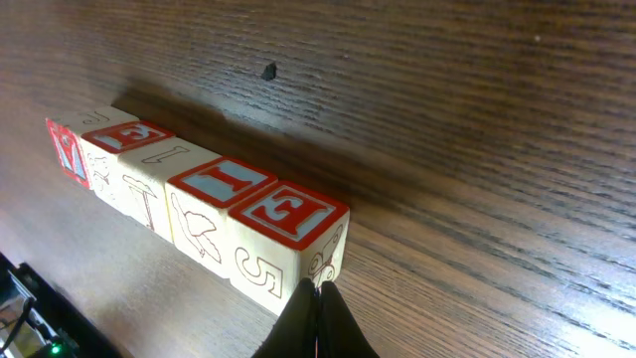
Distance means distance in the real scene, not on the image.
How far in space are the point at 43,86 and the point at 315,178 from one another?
22.2 cm

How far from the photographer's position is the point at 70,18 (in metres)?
0.167

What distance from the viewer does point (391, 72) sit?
0.086 m

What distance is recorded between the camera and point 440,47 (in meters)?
0.077

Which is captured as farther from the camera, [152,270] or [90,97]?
[152,270]

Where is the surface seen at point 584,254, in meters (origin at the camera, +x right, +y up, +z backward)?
(0.064, -0.018, -0.076)

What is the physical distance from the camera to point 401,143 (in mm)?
92

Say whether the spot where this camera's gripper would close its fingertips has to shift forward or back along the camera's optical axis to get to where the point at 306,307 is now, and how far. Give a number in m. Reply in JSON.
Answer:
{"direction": "back", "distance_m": 0.020}

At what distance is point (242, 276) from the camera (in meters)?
0.107

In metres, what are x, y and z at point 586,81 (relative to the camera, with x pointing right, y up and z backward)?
(0.055, 0.020, -0.065)

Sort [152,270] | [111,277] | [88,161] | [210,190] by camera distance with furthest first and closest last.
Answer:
[111,277] > [152,270] > [88,161] > [210,190]

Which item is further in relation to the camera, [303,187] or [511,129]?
[303,187]

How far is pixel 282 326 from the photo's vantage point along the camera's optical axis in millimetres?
65

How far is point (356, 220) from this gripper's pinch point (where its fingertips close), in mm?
29

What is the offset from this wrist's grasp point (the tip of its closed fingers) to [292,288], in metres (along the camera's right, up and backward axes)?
(-0.006, 0.002, -0.001)

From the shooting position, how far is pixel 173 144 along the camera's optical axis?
140 millimetres

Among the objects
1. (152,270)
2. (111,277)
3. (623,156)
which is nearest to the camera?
(623,156)

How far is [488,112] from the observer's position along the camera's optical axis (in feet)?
0.252

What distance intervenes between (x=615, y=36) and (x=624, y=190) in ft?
0.104

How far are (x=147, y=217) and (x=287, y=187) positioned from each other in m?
0.061

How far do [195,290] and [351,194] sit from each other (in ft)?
0.475

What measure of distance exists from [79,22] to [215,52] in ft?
0.329

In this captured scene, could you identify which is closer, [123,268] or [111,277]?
[123,268]

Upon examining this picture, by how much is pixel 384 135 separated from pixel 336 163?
20mm

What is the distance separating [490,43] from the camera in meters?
0.072

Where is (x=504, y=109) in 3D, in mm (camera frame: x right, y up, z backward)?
(44, 16, -75)

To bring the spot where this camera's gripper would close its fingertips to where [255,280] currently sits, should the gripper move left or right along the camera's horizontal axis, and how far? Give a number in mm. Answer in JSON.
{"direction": "left", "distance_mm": 19}
